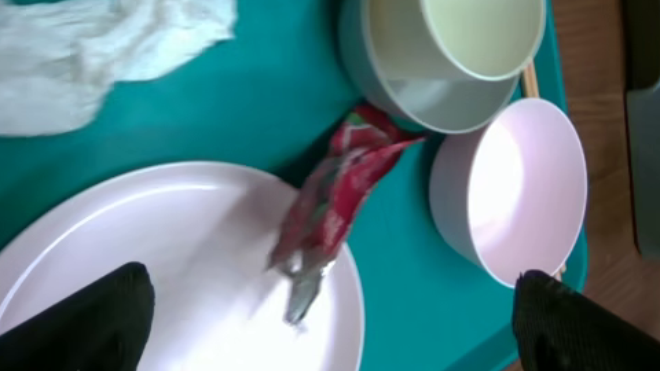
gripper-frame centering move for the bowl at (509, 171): Right by 13 cm, then down by 10 cm
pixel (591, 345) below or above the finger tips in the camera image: Below
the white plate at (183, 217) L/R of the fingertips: Left
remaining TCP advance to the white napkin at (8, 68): 9 cm
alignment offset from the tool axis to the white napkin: Left by 13 cm, then up by 2 cm
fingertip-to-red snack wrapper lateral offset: Right by 2 cm
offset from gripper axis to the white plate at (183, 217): Left by 7 cm, then down by 6 cm
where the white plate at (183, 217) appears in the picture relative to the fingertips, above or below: Above
